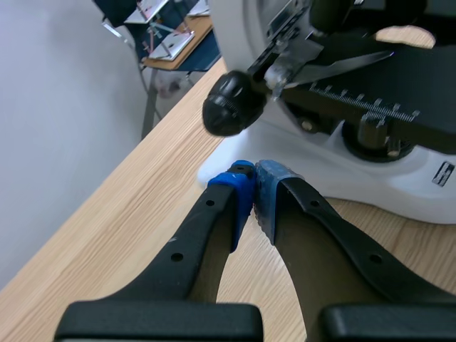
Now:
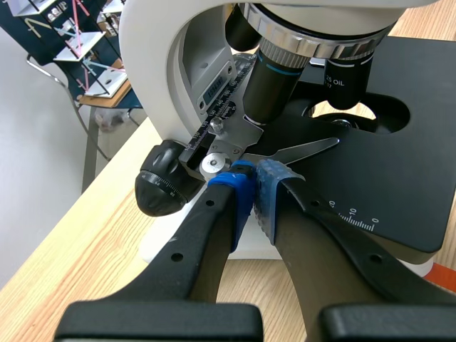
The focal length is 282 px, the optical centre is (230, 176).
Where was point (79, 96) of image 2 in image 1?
[144, 58]
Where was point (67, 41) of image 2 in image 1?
[138, 3]
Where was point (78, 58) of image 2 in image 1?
[146, 20]
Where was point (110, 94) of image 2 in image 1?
[171, 57]
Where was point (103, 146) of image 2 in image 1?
[160, 108]
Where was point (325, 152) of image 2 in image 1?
[378, 63]
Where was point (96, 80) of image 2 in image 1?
[160, 43]
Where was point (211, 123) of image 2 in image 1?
[277, 42]
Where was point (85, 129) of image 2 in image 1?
[145, 90]
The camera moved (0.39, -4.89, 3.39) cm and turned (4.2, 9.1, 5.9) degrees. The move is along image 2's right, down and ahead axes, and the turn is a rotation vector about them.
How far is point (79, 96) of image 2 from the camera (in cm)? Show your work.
Same point in image 1: (144, 58)
Lens distortion: small
Without the rotation = (144, 58) rotated by (-4.2, -9.1, -5.9) degrees = (84, 87)
Shift in y = 87 - 96 = -9 px, too small to triangulate
Depth by eye: about 109.3 cm
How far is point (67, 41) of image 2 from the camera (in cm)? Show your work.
Same point in image 1: (138, 3)
Lens distortion: small
Without the rotation = (138, 3) rotated by (-4.2, -9.1, -5.9) degrees = (73, 32)
Shift in y = 32 - 41 = -9 px, too small to triangulate
Depth by eye: about 98.3 cm
